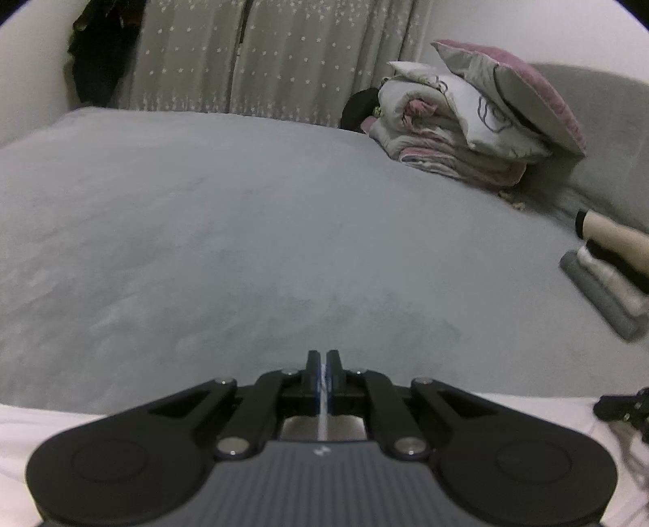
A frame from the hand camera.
Question: Is the spot at pixel (480,116) at a shallower depth than the spot at pixel (239,216)?
1: No
2: Yes
Answer: 1

Question: What distance is the spot at pixel (504,142) from the camera at?
1: 68 centimetres
2: 143 centimetres
Answer: 1

Question: Judge whether the spot at pixel (145,357) lies more than 6 centimetres away from the camera.
1: Yes
2: No
Answer: 1

Question: Check whether the spot at pixel (313,114) lies at a greater depth than the spot at pixel (78,361).
1: Yes
2: No
Answer: 1

Question: Quick one: depth of the spot at pixel (213,158)?
1: 205 centimetres
2: 46 centimetres
3: 22 centimetres
4: 97 centimetres
Answer: 2

Question: Could you tell me how far apart the spot at pixel (504,142) and the spot at pixel (239,216) really are?
1: 137 centimetres
2: 45 centimetres
3: 79 centimetres
4: 238 centimetres
Answer: 3

